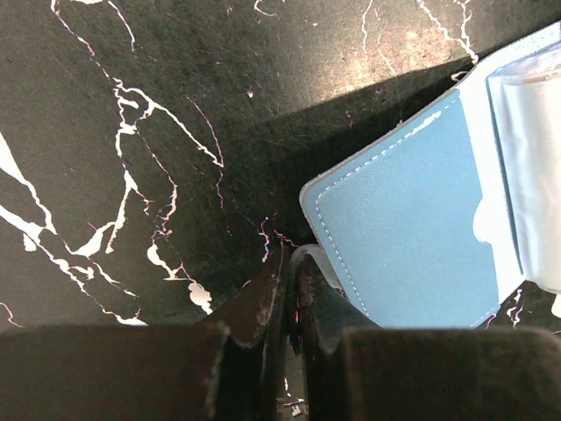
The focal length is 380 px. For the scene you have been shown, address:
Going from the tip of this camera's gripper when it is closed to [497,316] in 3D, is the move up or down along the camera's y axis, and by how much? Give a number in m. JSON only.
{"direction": "down", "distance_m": 0.033}

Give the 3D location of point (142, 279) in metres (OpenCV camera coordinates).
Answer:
(-0.056, 0.028, 0.156)

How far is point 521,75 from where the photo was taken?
107mm

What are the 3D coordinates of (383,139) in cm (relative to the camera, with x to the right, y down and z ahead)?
(2.9, -2.0, 10.3)

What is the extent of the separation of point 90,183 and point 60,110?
0.03 meters

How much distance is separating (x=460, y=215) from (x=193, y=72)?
9.8cm

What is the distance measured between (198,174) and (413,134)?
0.238 feet

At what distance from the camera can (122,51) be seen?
0.371 ft

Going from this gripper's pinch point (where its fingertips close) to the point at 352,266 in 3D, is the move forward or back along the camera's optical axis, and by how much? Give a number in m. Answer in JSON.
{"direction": "back", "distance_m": 0.035}

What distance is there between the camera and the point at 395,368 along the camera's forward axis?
31mm

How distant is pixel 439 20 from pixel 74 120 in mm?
117

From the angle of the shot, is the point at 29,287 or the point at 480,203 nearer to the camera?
the point at 480,203

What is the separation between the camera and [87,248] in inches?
5.79

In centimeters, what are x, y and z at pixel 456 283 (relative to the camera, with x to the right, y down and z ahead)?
(6.6, 2.7, 13.8)

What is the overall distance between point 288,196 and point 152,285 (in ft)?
0.23

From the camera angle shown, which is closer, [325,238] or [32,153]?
[325,238]

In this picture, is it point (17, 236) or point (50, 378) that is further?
point (17, 236)

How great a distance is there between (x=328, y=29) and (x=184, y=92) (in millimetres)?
48

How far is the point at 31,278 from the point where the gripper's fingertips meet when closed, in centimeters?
10.4

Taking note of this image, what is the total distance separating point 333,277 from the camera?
0.12 metres

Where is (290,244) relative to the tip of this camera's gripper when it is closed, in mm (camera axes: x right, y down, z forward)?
(-1, -6, 2)

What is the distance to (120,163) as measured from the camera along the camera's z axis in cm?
13.0

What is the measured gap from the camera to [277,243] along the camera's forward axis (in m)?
0.15

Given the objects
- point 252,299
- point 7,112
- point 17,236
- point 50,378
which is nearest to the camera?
point 50,378

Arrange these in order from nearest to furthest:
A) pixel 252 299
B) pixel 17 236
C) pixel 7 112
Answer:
pixel 252 299
pixel 7 112
pixel 17 236

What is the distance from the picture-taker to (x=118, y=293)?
0.16 meters

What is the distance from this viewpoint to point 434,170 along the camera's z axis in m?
0.11
